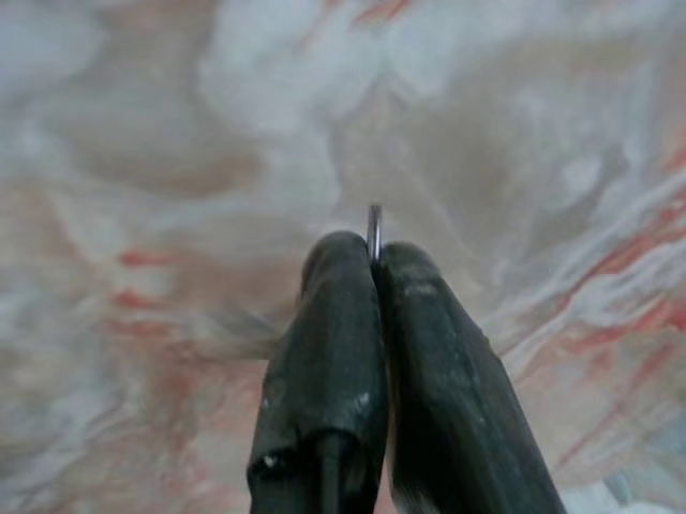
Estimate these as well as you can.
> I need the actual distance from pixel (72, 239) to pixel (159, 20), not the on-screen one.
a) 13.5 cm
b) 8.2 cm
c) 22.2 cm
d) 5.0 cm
b
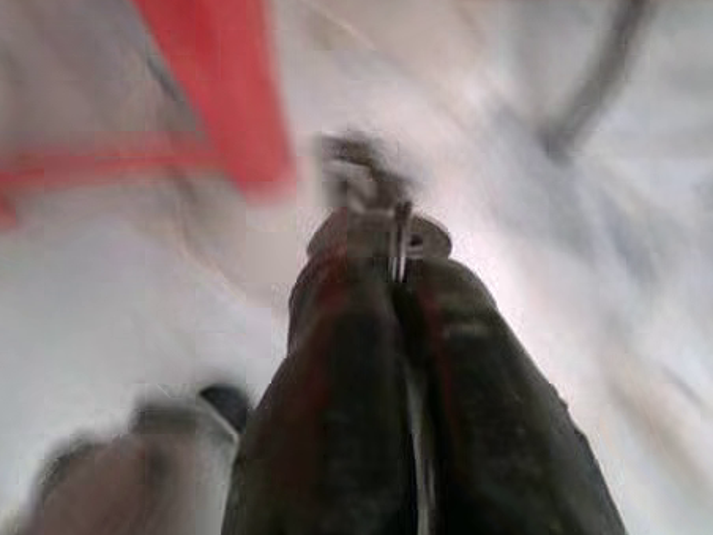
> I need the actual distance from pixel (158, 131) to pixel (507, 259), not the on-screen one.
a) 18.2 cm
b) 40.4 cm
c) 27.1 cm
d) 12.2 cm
b
